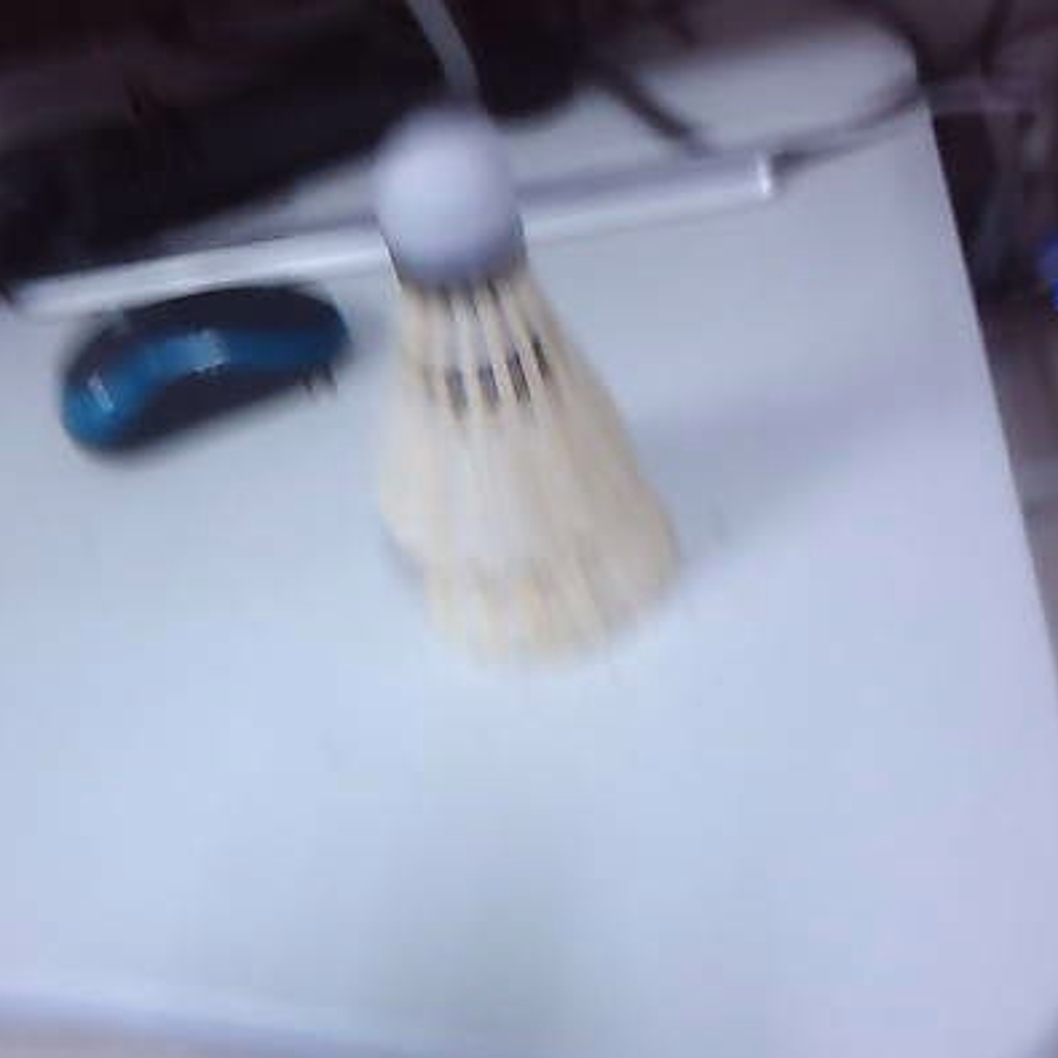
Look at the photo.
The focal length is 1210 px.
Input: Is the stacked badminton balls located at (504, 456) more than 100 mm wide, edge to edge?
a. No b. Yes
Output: a.
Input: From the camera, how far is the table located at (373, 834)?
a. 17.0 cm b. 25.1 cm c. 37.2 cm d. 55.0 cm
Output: b.
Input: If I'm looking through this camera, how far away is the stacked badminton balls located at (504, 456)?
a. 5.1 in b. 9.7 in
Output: b.
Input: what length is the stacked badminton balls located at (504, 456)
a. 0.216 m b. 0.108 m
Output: b.
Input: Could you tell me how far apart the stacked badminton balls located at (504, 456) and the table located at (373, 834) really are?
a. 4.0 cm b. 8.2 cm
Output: b.
